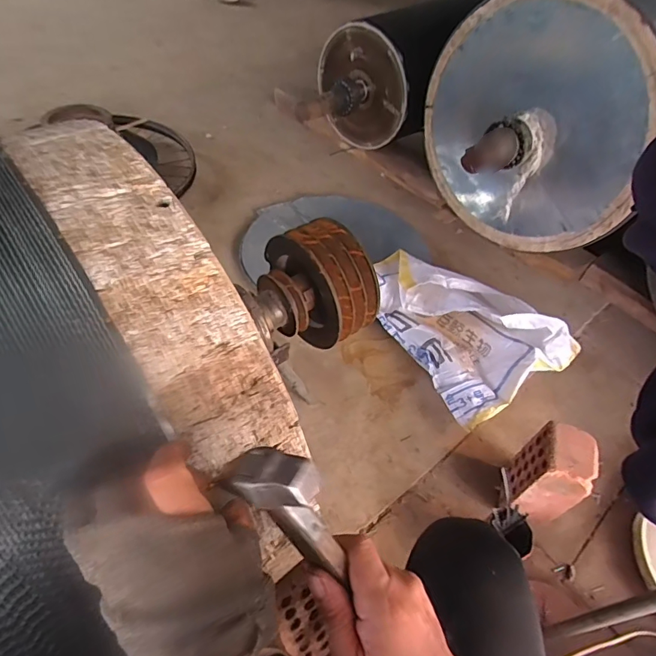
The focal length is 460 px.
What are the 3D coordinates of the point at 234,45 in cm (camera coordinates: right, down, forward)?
(-40.7, -122.3, 199.0)

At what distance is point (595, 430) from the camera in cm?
106.0

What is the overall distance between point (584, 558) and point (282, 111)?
1658 millimetres

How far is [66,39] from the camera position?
1897 millimetres

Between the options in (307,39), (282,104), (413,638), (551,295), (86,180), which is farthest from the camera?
(307,39)

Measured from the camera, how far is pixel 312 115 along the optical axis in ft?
4.28

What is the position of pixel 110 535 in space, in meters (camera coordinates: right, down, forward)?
(-0.124, 0.118, 0.262)

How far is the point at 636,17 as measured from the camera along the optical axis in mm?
791

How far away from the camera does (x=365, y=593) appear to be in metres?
0.30

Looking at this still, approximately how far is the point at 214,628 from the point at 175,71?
2102 millimetres

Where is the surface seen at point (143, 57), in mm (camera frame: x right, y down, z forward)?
(-764, -1119, 1902)

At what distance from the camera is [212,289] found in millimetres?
364

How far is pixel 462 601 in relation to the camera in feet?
1.50

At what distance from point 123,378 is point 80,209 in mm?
140

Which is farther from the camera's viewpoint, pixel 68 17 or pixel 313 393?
pixel 68 17

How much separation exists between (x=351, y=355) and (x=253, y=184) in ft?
2.22

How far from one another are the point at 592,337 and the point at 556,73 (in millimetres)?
643

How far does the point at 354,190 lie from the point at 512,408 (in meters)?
0.87

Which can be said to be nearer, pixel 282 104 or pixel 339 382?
pixel 339 382

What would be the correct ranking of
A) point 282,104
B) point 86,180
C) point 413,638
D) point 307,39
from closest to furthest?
point 413,638
point 86,180
point 282,104
point 307,39

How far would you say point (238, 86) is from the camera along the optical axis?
6.014 ft

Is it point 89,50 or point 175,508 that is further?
point 89,50

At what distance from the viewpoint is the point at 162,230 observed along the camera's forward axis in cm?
36.4
